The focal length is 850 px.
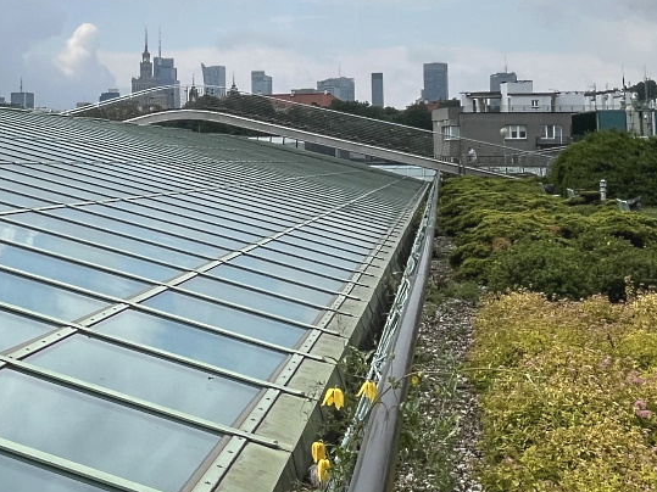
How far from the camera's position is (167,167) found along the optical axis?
54.9ft

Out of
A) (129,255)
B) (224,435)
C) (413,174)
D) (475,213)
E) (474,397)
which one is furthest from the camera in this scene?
(413,174)

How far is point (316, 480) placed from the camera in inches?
161

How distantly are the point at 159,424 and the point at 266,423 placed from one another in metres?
0.64

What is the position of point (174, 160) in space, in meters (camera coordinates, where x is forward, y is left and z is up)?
(19.00, 3.44, 1.93)

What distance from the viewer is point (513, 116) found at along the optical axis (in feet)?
200

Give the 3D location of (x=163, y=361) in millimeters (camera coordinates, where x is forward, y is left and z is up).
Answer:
(4746, 902, -626)

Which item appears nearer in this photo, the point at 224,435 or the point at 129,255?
the point at 224,435

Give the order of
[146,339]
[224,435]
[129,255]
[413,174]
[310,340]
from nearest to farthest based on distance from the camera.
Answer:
[224,435]
[146,339]
[310,340]
[129,255]
[413,174]

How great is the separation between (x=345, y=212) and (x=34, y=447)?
12366 mm

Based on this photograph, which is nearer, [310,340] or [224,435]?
[224,435]

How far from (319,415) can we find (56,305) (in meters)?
1.80

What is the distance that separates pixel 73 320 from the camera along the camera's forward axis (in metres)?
5.04

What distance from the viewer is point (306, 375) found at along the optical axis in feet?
17.5

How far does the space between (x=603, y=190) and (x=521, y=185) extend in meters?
3.11

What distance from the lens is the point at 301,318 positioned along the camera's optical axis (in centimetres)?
670

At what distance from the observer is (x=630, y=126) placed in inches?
2520

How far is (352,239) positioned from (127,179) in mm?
3764

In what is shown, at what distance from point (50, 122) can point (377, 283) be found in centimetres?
1734

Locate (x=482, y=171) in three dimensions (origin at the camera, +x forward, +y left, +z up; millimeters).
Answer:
(37114, -6755, 3305)

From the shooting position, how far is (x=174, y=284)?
665 centimetres

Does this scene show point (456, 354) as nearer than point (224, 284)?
No

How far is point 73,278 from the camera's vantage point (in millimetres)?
6106
